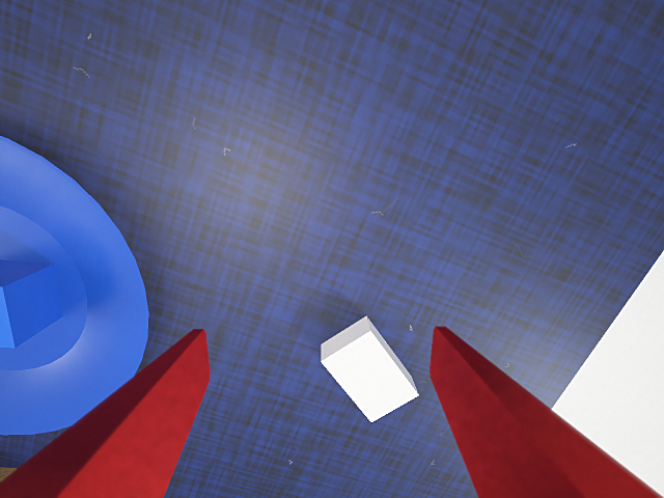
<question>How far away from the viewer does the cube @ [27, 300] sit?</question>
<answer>19.3 centimetres</answer>
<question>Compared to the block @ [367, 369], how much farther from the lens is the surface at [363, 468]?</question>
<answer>5.1 centimetres</answer>
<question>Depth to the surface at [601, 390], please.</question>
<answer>113.8 centimetres</answer>
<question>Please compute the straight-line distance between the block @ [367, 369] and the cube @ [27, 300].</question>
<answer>20.5 centimetres</answer>
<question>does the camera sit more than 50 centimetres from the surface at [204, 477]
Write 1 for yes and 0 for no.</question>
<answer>0</answer>
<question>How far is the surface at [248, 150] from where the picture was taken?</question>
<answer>20.0 centimetres</answer>
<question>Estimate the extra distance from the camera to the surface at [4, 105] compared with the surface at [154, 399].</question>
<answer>12.0 centimetres</answer>
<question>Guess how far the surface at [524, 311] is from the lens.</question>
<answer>23.7 centimetres</answer>
